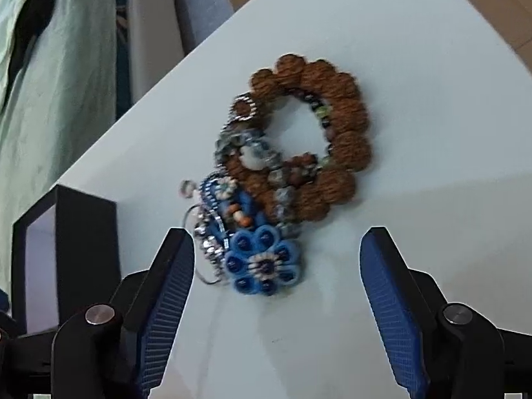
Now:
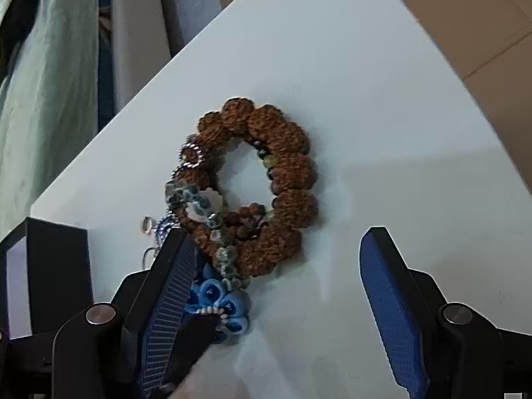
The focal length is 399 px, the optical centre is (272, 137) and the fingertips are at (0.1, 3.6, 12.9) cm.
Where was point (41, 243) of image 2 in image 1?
[71, 213]
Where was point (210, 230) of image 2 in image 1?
[270, 171]
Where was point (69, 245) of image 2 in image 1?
[98, 218]
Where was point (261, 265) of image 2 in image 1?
[318, 207]
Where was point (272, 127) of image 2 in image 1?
[327, 77]
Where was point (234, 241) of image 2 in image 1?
[290, 185]
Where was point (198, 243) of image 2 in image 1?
[251, 193]
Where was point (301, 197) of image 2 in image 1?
[358, 138]
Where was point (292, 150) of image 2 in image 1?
[347, 96]
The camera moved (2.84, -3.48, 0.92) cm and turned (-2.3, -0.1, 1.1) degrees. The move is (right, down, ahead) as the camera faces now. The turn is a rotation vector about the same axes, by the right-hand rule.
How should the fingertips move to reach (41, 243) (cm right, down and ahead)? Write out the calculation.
Same point in image 1: (71, 213)
Lens distortion: too large to triangulate
Depth ≈ 26.4 cm
Right of the camera ≈ -17.9 cm
Down from the camera ≈ 8.3 cm
Offset = (right, down, depth) - fingertips = (-17.9, 8.3, 26.4) - (0.1, 3.6, 12.9) = (-18.0, 4.7, 13.5) cm
If I closed now, would that point be between the fingertips? no
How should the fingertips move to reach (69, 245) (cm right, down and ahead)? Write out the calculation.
Same point in image 1: (98, 218)
Lens distortion: too large to triangulate
Depth ≈ 28.6 cm
Right of the camera ≈ -16.5 cm
Down from the camera ≈ 8.8 cm
Offset = (right, down, depth) - fingertips = (-16.5, 8.8, 28.6) - (0.1, 3.6, 12.9) = (-16.6, 5.2, 15.7) cm
If I closed now, would that point be between the fingertips? no
